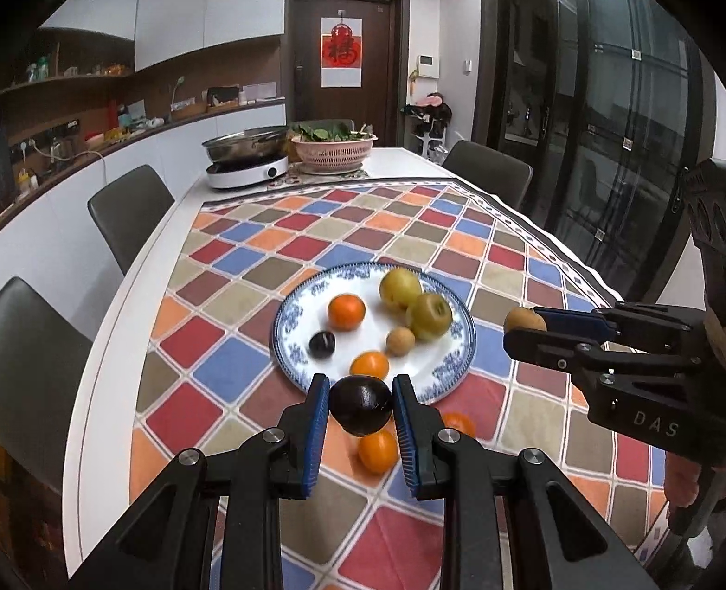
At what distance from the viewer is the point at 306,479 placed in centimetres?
6.2

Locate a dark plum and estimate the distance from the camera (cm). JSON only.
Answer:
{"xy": [360, 405], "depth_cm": 10.7}

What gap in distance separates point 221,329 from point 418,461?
29.9 centimetres

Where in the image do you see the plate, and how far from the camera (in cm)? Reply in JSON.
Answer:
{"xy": [290, 315], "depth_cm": 30.8}

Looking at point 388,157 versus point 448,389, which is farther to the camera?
point 388,157

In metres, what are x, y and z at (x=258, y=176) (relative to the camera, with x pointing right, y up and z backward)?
(-0.273, 0.315, -0.669)

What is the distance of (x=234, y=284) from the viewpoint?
14.58 inches

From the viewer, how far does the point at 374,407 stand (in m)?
0.108

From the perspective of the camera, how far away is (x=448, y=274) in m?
0.394

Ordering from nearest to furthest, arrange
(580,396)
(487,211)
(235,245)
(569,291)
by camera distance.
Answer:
1. (580,396)
2. (569,291)
3. (235,245)
4. (487,211)

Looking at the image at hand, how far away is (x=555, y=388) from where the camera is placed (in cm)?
24.4

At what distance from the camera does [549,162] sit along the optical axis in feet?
4.125

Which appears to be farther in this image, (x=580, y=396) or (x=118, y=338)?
(x=118, y=338)

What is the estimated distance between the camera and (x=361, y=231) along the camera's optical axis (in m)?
0.486

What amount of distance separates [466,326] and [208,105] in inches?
81.70

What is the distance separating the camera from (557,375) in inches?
10.11

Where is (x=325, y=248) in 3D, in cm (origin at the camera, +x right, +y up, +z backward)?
(-5.8, 7.3, -43.9)

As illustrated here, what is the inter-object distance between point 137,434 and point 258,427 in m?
0.135

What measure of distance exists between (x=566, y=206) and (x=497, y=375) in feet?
4.763
